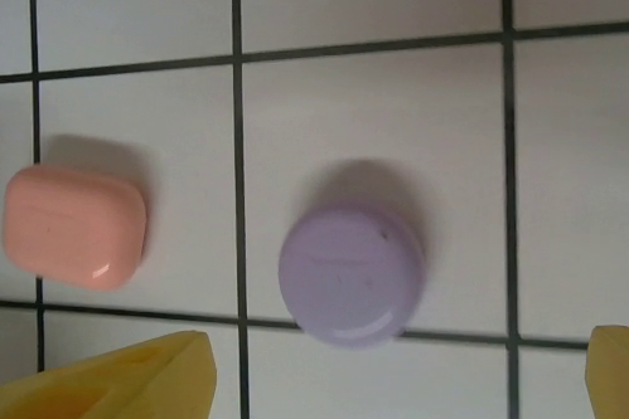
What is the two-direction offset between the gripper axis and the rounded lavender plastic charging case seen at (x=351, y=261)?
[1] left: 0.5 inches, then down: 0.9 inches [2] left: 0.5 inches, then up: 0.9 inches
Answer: [1] left: 0.5 inches, then down: 0.9 inches
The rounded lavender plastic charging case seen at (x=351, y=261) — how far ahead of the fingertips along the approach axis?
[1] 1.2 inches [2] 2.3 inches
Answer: [2] 2.3 inches
